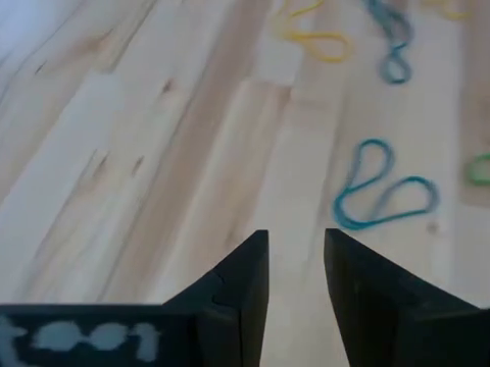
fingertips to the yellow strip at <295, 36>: 254 mm
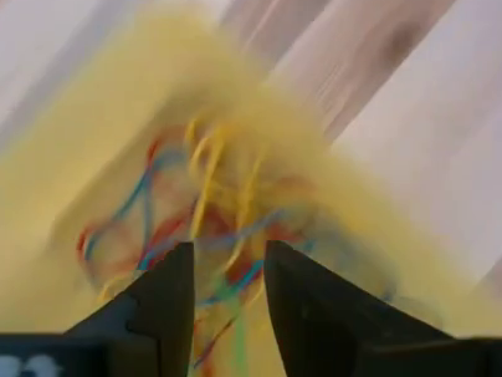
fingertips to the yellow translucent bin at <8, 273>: 143 mm
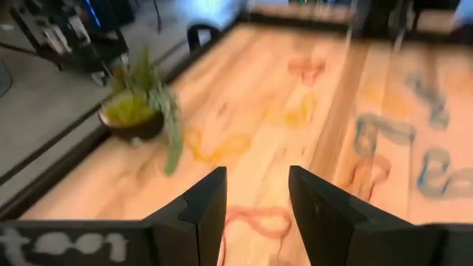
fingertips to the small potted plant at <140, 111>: 287 mm
